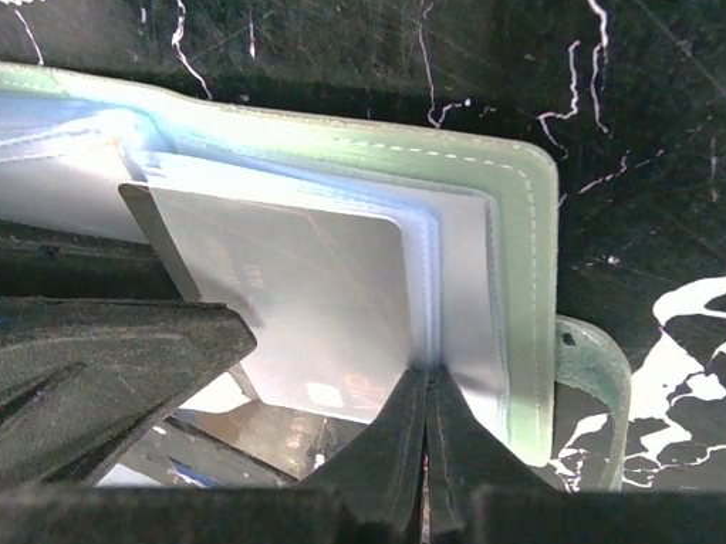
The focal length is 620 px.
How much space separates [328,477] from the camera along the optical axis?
82mm

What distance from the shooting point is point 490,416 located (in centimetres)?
14.3

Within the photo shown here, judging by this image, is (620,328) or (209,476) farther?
(209,476)

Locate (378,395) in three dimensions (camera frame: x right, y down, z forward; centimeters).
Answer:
(0.4, 3.2, 15.7)

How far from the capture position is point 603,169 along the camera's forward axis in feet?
0.288

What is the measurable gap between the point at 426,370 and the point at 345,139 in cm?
6.0

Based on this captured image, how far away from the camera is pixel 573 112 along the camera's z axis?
84 millimetres

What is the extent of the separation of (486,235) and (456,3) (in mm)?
36

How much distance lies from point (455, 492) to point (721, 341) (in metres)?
0.059

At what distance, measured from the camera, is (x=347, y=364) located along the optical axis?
149 mm

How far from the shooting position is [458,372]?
135 millimetres

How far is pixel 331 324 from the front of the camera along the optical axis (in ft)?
0.452

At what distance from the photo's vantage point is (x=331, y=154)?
0.104m

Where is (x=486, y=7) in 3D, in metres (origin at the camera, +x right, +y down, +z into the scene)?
(0.016, -0.034, 0.079)

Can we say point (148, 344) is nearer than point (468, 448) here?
No

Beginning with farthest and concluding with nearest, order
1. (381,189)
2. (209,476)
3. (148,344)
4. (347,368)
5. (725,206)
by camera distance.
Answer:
(209,476), (347,368), (148,344), (381,189), (725,206)
